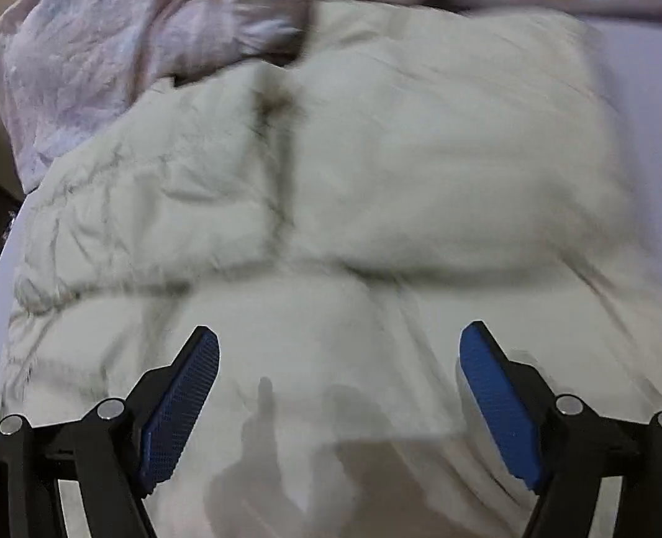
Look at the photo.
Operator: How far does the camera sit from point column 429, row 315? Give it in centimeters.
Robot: Around 16.2 centimeters.
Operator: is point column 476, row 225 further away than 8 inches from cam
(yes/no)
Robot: No.
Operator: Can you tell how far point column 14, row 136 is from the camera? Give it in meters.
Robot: Around 0.507 meters.
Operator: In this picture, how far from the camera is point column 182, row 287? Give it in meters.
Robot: Around 0.236 meters.
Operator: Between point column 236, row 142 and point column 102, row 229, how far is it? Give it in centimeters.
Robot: Around 13.2 centimeters.
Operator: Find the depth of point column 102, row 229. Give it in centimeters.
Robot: Around 25.3 centimeters.
